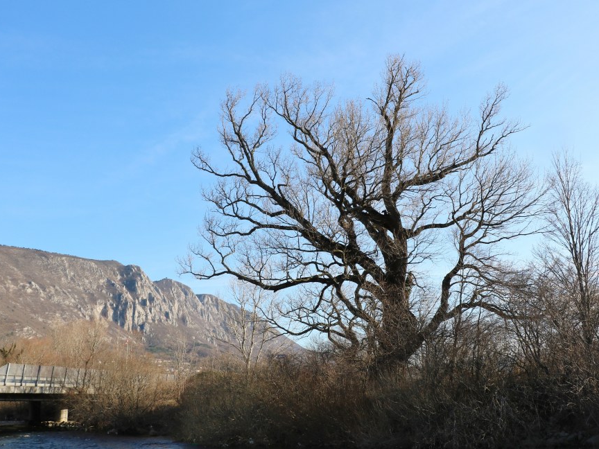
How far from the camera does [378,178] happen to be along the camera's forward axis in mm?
21562

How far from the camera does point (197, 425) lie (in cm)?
2633

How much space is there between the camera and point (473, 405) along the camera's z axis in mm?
16808

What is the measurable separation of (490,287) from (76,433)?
99.3ft

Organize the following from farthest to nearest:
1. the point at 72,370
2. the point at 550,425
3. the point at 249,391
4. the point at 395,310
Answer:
the point at 72,370, the point at 249,391, the point at 395,310, the point at 550,425

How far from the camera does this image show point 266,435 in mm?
22682

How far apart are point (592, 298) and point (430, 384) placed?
680 cm

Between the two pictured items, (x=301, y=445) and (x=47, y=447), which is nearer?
(x=301, y=445)

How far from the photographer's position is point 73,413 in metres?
39.3

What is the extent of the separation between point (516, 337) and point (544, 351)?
0.96 meters

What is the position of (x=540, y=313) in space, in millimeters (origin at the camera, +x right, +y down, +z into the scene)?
(8106, 2996, 17257)

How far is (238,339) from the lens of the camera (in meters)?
44.6

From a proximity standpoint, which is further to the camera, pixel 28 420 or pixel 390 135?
pixel 28 420

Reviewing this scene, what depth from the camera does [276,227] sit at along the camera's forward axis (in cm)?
2245

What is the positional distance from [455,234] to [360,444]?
9023 mm

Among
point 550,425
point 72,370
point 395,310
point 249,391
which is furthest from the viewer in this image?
point 72,370

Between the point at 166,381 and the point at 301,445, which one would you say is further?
the point at 166,381

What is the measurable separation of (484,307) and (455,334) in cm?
188

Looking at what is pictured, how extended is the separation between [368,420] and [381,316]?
3912mm

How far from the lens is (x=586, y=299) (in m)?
18.5

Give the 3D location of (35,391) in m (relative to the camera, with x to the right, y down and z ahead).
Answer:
(-20.48, 12.96, 39.02)

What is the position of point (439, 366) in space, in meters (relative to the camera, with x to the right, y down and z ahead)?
(4.83, 4.88, 17.59)

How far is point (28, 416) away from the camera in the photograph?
4384 cm
